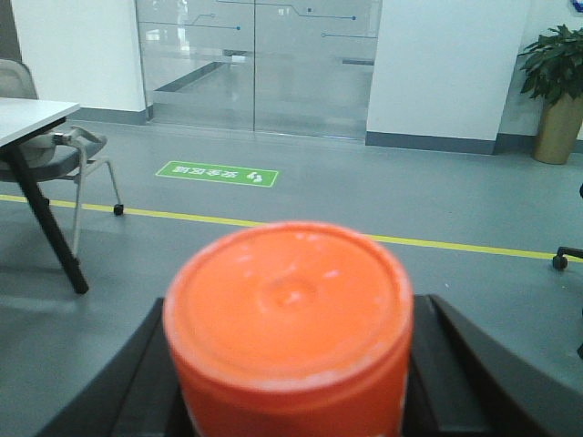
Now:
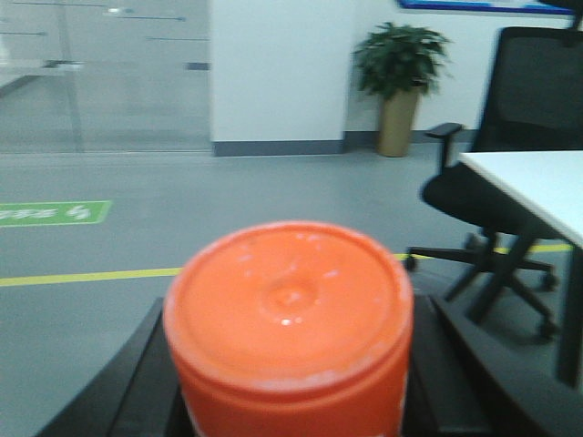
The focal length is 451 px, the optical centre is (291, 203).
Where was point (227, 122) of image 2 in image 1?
[381, 114]
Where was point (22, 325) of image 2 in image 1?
hidden
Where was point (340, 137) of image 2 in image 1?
[493, 138]
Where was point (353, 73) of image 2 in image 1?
[516, 75]
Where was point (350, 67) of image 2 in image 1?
[512, 69]
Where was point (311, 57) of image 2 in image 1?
[474, 56]
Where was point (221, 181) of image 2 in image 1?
[368, 167]
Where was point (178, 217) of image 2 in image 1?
[327, 191]
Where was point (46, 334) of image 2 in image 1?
hidden
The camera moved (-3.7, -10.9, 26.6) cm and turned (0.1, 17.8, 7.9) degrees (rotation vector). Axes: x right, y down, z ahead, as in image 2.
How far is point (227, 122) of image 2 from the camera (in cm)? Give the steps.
Same point in image 1: (381, 114)
Lens distortion: small
With the camera's turn undone = (381, 114) rotated by (-0.1, -17.8, -7.9) degrees = (227, 114)
Disparity in y = 114 - 122 = -8 px, too small to triangulate
Depth by eye: about 314.0 cm
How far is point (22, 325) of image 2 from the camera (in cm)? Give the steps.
Same point in image 1: hidden, so can't triangulate
Depth by eye: about 156.7 cm
